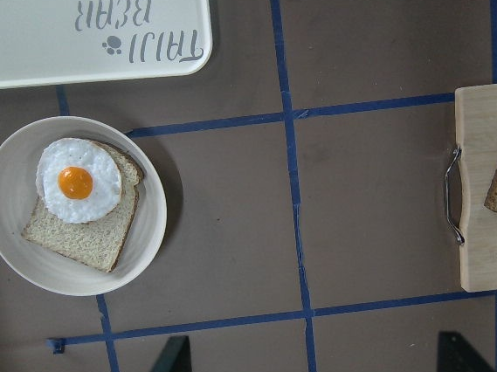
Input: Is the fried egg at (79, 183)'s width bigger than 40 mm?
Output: yes
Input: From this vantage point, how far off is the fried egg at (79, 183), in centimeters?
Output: 43.1 cm
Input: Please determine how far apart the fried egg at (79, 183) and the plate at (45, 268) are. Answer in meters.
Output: 0.114 m
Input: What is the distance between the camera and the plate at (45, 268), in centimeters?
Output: 46.2 cm
